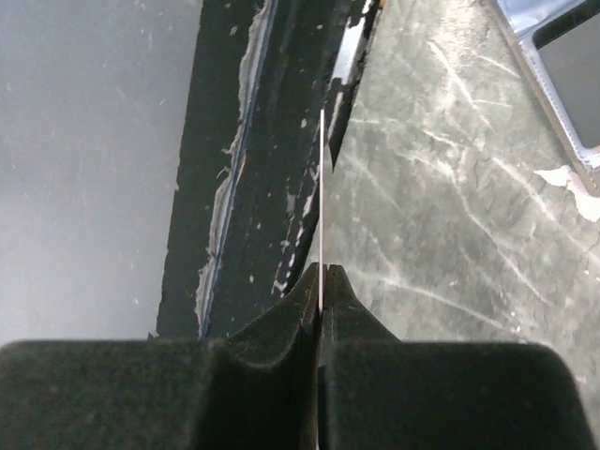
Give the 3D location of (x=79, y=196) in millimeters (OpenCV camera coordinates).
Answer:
(-208, -27, 407)

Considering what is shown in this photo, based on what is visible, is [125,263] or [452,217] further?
[125,263]

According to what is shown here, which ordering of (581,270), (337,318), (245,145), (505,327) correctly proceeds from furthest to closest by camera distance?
1. (245,145)
2. (505,327)
3. (581,270)
4. (337,318)

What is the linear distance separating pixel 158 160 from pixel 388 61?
0.20 m

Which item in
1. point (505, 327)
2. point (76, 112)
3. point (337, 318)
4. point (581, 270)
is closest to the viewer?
point (337, 318)

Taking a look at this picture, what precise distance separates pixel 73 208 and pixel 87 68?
0.448ft

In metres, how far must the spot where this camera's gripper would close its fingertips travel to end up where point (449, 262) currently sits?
0.09

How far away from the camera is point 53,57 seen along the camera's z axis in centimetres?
38.5

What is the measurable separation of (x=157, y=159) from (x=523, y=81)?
10.28 inches

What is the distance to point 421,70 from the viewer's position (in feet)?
0.66

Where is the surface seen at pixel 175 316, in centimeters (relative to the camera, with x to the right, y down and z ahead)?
(-10.3, 7.7, 35.3)

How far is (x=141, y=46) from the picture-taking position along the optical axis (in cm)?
31.3

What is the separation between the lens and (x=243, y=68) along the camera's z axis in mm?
259

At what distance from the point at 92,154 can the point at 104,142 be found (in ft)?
0.08

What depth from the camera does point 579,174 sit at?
16.6 cm

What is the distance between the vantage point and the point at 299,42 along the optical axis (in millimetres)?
237

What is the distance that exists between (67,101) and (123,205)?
112 mm

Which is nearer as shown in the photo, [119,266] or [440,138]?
[440,138]

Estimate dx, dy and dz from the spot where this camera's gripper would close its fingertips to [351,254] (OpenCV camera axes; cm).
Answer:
(2.2, 0.0, 9.7)

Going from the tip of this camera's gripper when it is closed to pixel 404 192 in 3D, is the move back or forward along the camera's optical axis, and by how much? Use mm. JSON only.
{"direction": "forward", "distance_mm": 69}

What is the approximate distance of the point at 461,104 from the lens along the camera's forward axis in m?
0.19

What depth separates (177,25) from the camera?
11.24 inches

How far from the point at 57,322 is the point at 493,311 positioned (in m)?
0.48

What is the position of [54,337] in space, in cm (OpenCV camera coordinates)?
(-28.5, 13.1, 50.4)

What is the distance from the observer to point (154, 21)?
299mm

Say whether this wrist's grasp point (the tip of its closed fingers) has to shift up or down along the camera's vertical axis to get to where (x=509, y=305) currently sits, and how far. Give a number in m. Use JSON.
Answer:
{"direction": "down", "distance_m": 0.023}

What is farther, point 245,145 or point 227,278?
point 227,278
